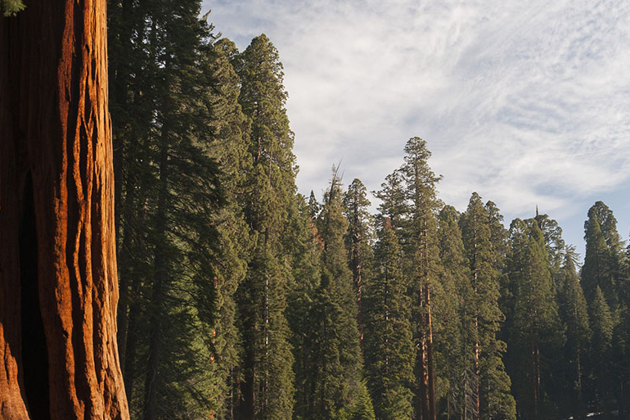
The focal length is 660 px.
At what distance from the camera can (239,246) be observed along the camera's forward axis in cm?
3051

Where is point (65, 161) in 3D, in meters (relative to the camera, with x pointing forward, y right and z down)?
(8.01, -3.03, -0.59)

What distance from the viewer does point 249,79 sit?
3832 cm

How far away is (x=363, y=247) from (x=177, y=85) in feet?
123

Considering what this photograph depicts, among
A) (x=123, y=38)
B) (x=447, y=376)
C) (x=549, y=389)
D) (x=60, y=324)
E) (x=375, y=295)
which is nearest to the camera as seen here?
(x=60, y=324)

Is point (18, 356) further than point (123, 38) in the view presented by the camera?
No

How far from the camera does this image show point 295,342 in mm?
41374

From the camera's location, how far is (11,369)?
7.52m

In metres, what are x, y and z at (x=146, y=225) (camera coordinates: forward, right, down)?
(17.32, -4.43, 0.41)

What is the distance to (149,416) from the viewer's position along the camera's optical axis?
16.9 m

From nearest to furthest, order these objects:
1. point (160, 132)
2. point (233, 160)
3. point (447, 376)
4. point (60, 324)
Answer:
1. point (60, 324)
2. point (160, 132)
3. point (233, 160)
4. point (447, 376)

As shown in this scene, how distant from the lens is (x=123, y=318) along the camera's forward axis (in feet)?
54.8

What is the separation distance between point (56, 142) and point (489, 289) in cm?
4402

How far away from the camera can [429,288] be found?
143ft

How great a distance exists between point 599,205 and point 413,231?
3626 cm

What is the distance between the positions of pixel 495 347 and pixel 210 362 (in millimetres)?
31850

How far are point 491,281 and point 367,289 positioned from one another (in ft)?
36.3

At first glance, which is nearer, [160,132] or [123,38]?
[123,38]

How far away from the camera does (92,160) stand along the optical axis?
27.0ft

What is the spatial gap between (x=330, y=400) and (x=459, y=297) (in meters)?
20.3

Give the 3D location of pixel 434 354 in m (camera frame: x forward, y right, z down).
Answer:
(46.45, 8.33, 10.13)

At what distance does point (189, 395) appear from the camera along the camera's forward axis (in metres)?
20.6

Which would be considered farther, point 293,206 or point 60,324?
point 293,206
